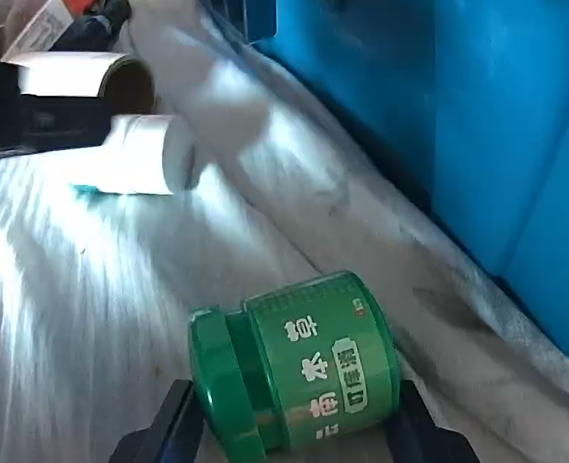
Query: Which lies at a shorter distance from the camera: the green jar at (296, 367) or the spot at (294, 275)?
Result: green jar at (296, 367)
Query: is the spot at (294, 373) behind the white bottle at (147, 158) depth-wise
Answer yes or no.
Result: No.
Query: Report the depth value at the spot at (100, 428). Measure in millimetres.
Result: 119
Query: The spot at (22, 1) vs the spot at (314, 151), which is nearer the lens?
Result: spot at (314, 151)
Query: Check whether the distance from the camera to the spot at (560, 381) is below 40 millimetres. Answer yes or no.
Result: No.
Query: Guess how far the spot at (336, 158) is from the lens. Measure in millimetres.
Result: 177
